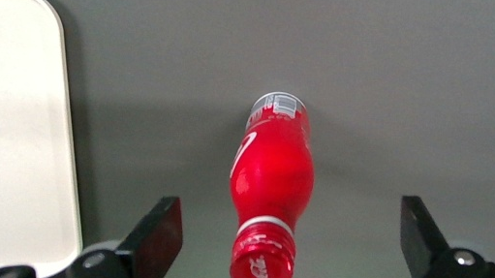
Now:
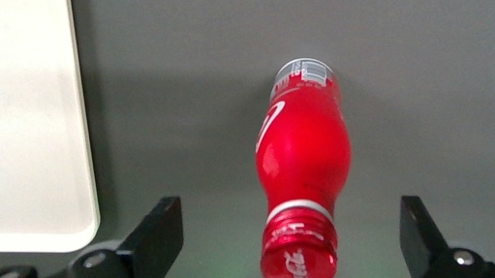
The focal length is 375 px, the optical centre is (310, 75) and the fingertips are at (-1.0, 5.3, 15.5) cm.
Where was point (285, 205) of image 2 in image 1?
[252, 220]
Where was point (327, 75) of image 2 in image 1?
[297, 107]
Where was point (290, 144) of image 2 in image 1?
[259, 169]
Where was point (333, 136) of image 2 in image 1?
[298, 162]
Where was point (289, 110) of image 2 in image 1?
[260, 140]
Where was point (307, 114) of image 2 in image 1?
[276, 143]
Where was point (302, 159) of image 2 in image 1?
[269, 181]
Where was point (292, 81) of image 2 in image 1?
[264, 114]
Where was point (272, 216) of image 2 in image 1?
[241, 230]
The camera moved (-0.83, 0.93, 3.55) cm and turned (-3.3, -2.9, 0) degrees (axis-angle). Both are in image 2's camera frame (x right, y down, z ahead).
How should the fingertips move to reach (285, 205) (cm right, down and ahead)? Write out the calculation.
Same point in image 1: (252, 220)
Lens distortion: small
With the camera's turn undone = (252, 220) rotated by (3.3, 2.9, 0) degrees = (272, 195)
Shift in x = 272 - 285 = -13 px
Pixels from centre = 272 - 310 = -38 px
Depth = (focal length * move right - pixels from centre * move ahead) / shift = (375 * (-0.83) - (-38) * 3.55) / (-13) = (-311.25 - (-134.9)) / (-13) = -176.35 / (-13) = 13.6 cm
Right of the camera = (x - centre x) * depth / focal length = (285 - 310) * 13.6 / 375 = -0.9 cm
Down from the camera = (y - centre y) * depth / focal length = (205 - 75) * 13.6 / 375 = 4.7 cm
Offset = (right, down, depth) - fingertips = (-0.9, 4.7, 13.6) - (-1.0, 5.3, 15.5) = (0.1, -0.6, -1.9) cm
Between the fingers? yes
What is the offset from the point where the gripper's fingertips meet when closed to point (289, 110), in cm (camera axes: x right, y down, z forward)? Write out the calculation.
Same point in image 1: (260, 140)
Lens distortion: small
With the camera's turn undone = (260, 140) rotated by (3.3, 2.9, 0) degrees = (280, 118)
Shift in x = 280 - 289 = -9 px, too small to triangulate
Depth ~ 18.8 cm
Right of the camera = (x - centre x) * depth / focal length = (289 - 310) * 18.8 / 375 = -1.1 cm
Down from the camera = (y - centre y) * depth / focal length = (110 - 75) * 18.8 / 375 = 1.8 cm
Offset = (right, down, depth) - fingertips = (-1.1, 1.8, 18.8) - (-1.0, 5.3, 15.5) = (-0.1, -3.5, 3.3) cm
Between the fingers? no
